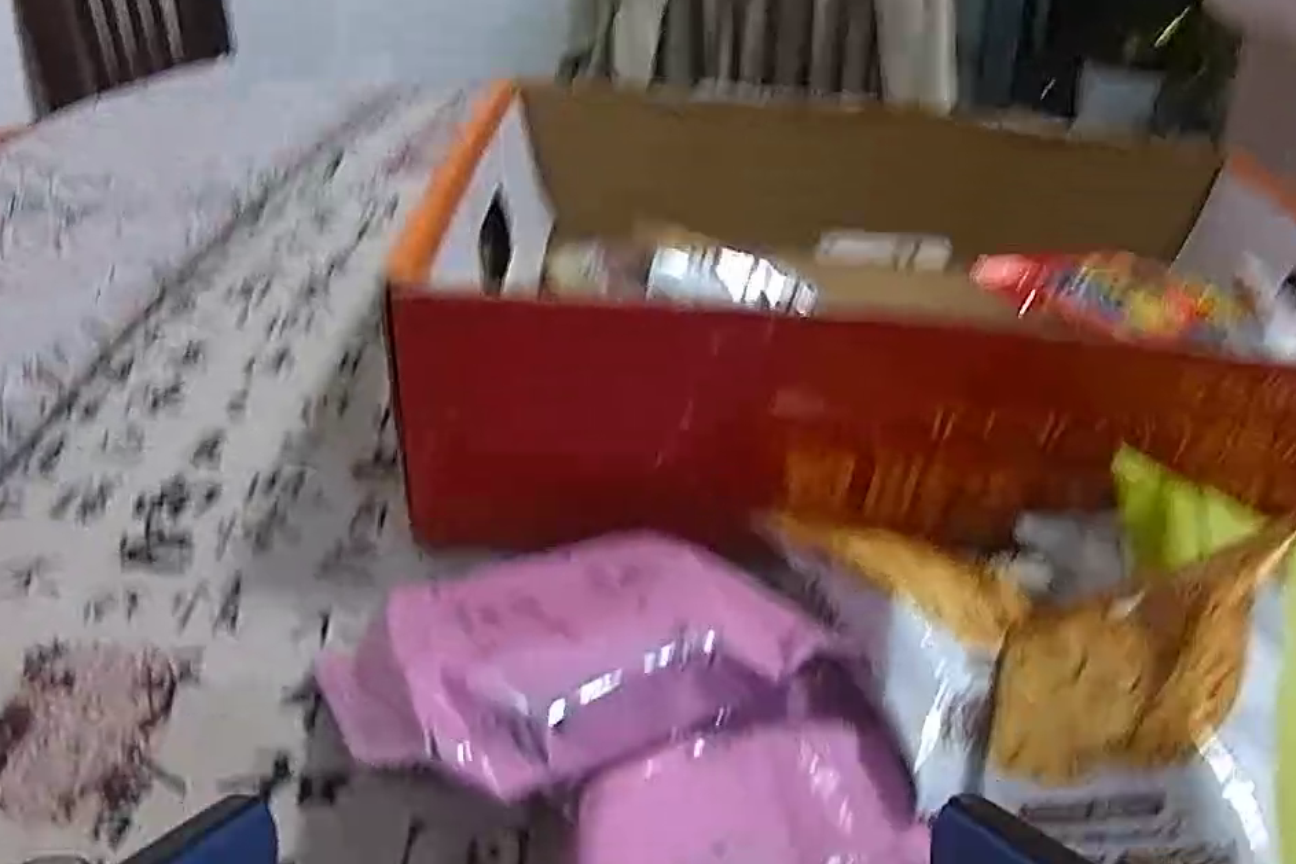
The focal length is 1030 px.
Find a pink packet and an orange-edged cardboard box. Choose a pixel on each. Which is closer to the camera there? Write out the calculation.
Pink packet: pixel (520, 677), depth ≈ 16.9 cm
Orange-edged cardboard box: pixel (550, 416), depth ≈ 22.2 cm
Comparison: 16.9 < 22.2
Closer to the camera: pink packet
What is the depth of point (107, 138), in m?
0.517
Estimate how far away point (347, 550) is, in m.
0.253
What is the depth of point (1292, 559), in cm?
17.6
